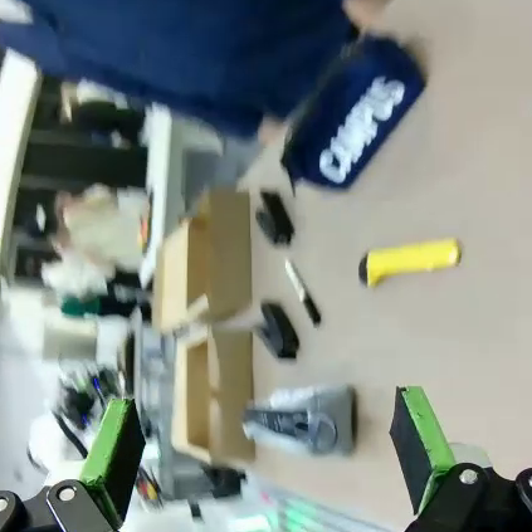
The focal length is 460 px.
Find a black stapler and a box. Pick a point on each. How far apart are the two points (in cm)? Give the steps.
Black stapler: at (278, 333), depth ~ 68.7 cm
Box: at (214, 385), depth ~ 81.5 cm
Gap across the image ~ 14.9 cm
Depth gap = 81.5 - 68.7 = 12.8 cm
Distance = sqrt(gap across the image**2 + depth gap**2) = sqrt(14.9**2 + 12.8**2) = 19.6 cm
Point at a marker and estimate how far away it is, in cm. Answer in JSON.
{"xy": [303, 296], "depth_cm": 65.8}
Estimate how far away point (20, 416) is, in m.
5.631
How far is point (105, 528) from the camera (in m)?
0.084
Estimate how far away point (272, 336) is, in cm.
70.7
